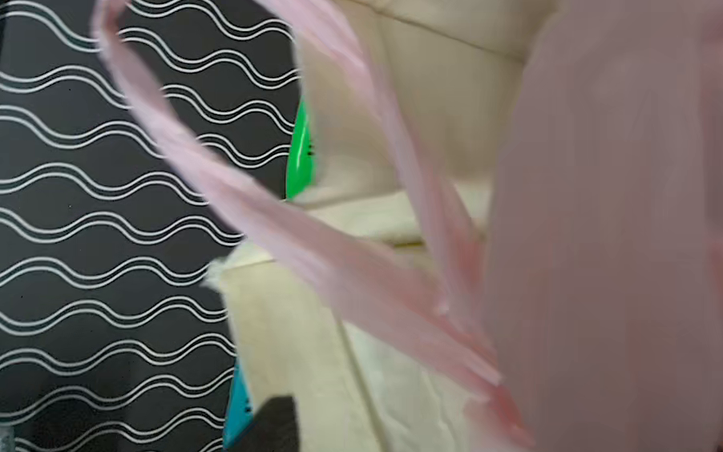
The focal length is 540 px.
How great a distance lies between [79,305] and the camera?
23.11 inches

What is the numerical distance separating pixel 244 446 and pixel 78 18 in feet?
1.640

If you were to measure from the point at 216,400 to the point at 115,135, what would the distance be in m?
0.309

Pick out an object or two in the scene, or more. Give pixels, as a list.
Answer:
- pink loop handle [193, 152]

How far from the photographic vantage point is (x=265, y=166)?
62.0cm

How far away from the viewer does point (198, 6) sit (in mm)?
527

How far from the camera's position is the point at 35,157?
0.522 m

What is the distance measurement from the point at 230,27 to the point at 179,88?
73 millimetres

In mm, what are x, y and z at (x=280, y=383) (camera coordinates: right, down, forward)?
(-19, 36, 156)

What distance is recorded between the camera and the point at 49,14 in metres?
0.482

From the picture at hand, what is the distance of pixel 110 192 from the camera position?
56.0 centimetres

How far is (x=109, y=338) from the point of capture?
2.008 ft

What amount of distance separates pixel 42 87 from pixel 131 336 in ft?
0.802

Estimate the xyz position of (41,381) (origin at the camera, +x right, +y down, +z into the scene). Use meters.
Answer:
(-0.283, 0.123, 0.597)

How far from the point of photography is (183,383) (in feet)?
2.197
